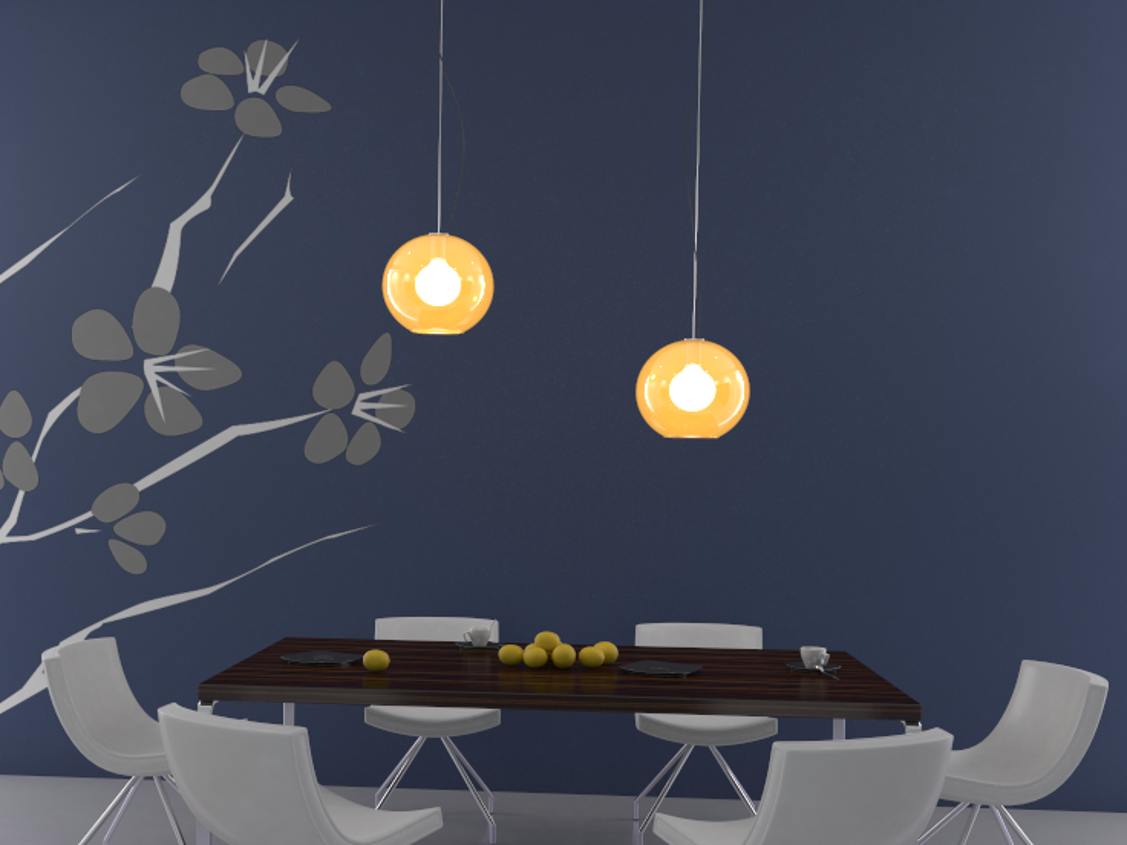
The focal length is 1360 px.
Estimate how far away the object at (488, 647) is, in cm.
480.7
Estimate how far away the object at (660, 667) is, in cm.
430.0
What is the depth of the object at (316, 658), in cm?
441.7
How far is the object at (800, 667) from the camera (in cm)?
438.7
